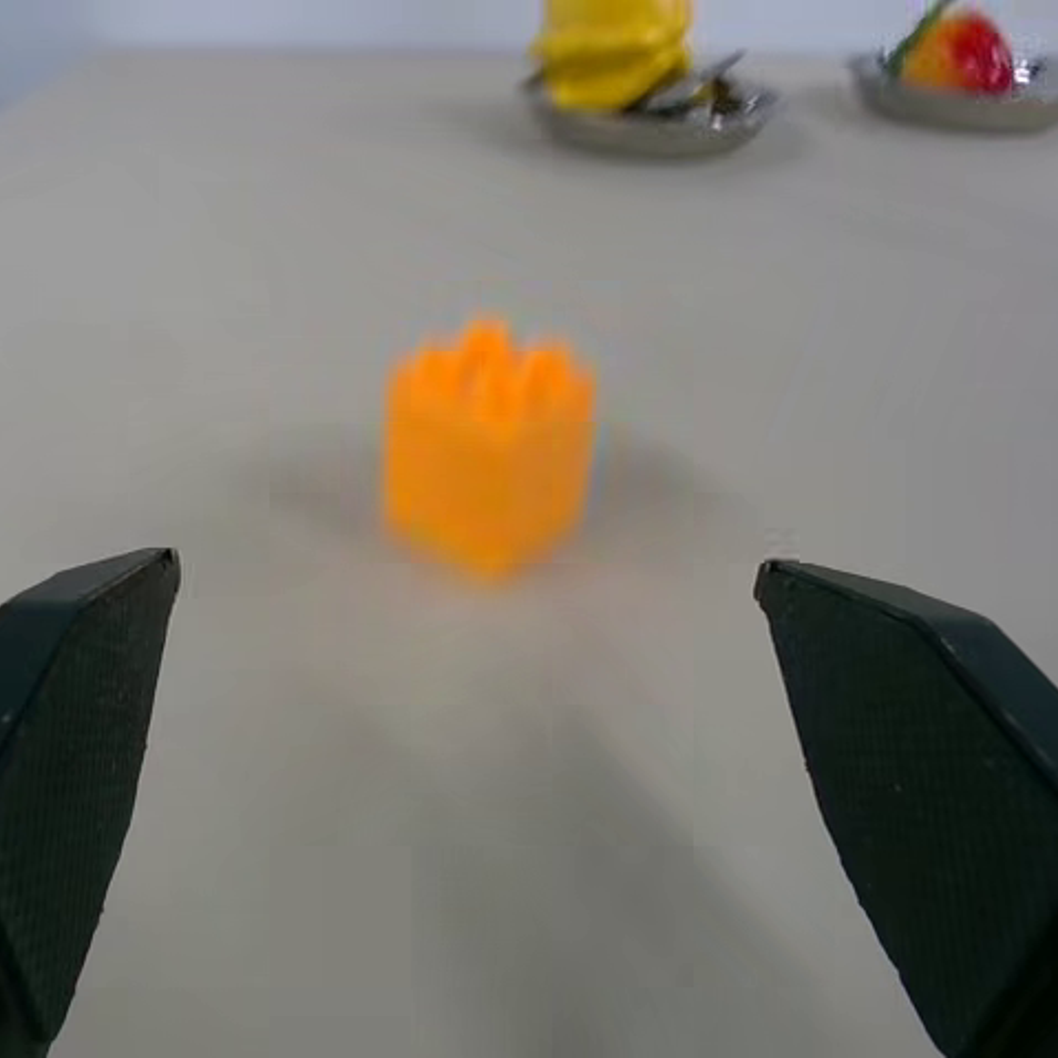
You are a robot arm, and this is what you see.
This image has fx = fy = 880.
Input: Can you estimate how wide the orange cube seen at (x=489, y=447) actually is?
Output: About 4.9 centimeters.
